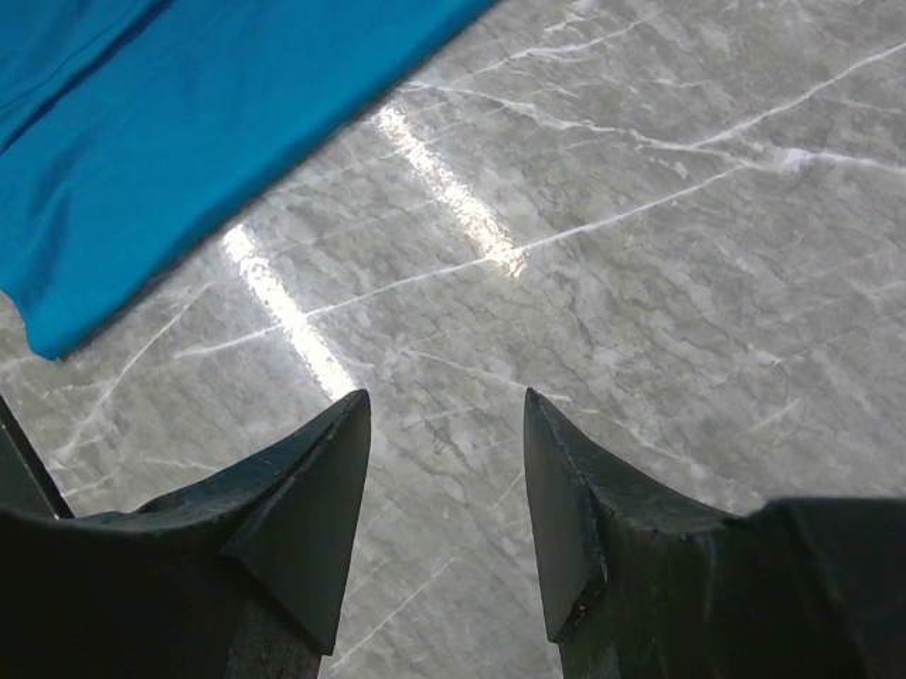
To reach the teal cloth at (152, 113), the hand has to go left.
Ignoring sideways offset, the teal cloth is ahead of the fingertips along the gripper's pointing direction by twenty-four centimetres.
